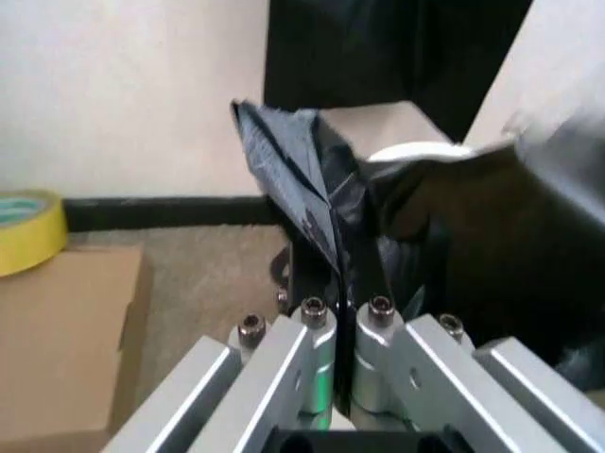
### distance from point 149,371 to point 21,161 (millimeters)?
290 millimeters.

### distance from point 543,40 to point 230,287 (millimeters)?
550 millimeters.

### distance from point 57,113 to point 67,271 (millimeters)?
157 millimeters.

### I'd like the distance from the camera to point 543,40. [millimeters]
442 millimeters.

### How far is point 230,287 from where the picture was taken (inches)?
19.5 inches.

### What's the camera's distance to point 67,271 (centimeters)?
40.1 centimeters.

